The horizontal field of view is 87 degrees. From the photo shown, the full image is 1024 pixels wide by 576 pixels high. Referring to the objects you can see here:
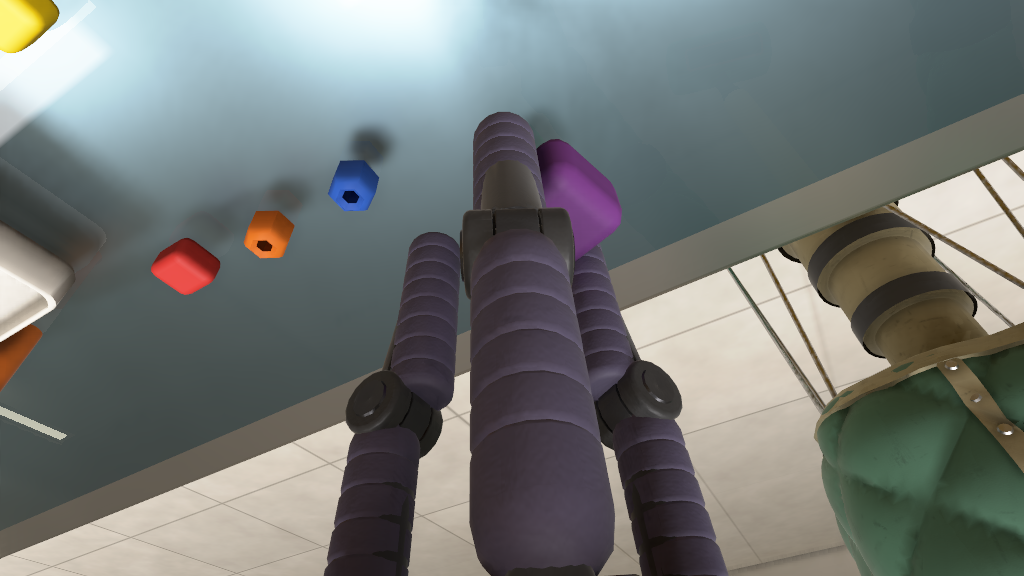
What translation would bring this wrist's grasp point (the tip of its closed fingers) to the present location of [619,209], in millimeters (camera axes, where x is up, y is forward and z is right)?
(7, -8, 26)

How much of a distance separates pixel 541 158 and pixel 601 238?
0.023 m

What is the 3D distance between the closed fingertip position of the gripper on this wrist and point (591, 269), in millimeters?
21

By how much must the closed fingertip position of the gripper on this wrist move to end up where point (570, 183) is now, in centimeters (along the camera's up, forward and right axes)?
(1.2, -1.7, 1.4)

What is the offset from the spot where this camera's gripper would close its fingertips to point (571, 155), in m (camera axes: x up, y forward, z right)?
(0.018, -0.012, 0.014)

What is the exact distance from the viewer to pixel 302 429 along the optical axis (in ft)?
1.484

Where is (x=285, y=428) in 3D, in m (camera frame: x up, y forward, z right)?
(-0.117, 0.450, -0.188)

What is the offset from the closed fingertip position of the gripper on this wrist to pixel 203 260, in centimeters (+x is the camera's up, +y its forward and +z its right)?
(0.4, 14.8, -15.7)

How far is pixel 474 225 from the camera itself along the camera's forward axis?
0.078 m

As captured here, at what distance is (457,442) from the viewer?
2054 mm

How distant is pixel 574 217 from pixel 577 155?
0.014m

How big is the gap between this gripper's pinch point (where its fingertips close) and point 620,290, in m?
0.237

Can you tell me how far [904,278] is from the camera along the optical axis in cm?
63.6

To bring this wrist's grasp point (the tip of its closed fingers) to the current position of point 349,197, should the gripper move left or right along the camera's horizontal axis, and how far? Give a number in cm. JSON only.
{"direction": "left", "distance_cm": 7.6}

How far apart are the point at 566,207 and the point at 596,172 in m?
0.014

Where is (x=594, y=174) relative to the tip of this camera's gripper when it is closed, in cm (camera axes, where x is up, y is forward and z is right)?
(1.5, -0.8, 2.0)

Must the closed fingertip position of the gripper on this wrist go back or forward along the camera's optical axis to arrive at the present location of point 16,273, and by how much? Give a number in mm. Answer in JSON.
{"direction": "forward", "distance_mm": 130}

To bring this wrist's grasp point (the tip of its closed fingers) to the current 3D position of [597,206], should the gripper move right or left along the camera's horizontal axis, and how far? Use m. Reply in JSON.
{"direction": "right", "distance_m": 0.020}

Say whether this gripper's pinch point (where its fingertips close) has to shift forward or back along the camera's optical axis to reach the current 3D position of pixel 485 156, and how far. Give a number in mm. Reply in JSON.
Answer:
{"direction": "back", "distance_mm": 23}

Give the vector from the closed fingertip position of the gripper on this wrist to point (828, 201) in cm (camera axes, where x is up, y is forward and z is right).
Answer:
(4.0, 18.3, 18.4)
